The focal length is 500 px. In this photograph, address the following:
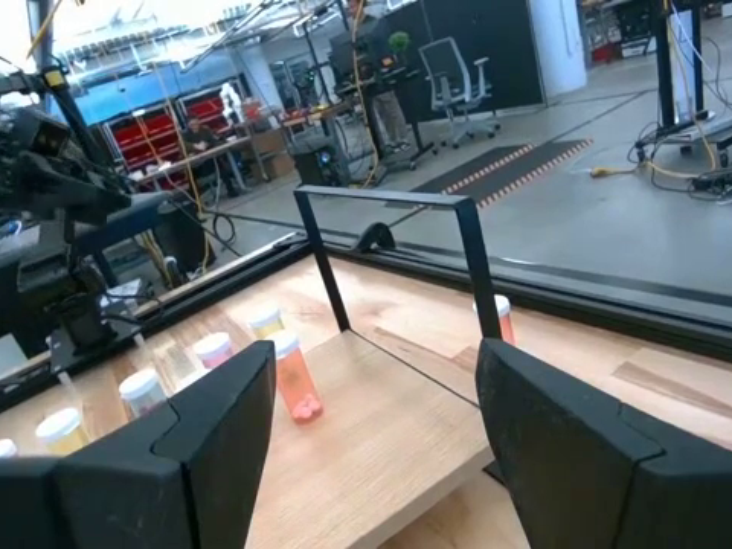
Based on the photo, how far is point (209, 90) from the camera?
3.939m

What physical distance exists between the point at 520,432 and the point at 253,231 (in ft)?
10.686

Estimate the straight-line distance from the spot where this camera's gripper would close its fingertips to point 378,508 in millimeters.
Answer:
190

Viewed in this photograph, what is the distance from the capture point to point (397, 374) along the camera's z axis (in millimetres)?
379

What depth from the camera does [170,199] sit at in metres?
1.139

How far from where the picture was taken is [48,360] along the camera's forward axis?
2.186 ft

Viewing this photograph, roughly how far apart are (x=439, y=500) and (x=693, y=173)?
8.849 feet

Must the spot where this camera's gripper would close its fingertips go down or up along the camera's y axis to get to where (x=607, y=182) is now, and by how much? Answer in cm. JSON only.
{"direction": "up", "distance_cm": 51.1}

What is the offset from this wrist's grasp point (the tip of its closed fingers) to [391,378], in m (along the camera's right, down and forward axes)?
(0.018, 0.061, 0.265)

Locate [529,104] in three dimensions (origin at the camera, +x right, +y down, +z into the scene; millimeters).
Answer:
(1318, -1379, 4037)

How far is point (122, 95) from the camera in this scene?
3.822 meters

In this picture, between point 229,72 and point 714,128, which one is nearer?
point 714,128

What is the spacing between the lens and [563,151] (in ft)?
10.627

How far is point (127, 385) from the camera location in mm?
351

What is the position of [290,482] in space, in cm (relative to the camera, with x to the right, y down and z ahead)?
(-4.8, 13.2, 30.1)

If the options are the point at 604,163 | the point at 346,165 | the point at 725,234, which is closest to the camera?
the point at 725,234

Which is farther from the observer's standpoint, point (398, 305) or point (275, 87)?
point (275, 87)

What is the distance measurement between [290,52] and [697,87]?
10.376ft

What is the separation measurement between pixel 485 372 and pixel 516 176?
316.7 cm

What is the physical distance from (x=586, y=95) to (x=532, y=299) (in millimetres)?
4330

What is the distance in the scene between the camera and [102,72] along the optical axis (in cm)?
373.9

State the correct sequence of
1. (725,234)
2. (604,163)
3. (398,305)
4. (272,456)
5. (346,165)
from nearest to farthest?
(272,456), (398,305), (725,234), (604,163), (346,165)

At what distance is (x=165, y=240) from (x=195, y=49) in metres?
3.558

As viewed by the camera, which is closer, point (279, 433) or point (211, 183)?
point (279, 433)

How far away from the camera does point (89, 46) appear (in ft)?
12.025

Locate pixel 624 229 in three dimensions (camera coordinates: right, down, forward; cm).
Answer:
(109.2, -19.1, 214.6)

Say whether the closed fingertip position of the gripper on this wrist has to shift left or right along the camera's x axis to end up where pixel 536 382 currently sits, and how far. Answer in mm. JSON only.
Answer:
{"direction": "right", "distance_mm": 27}
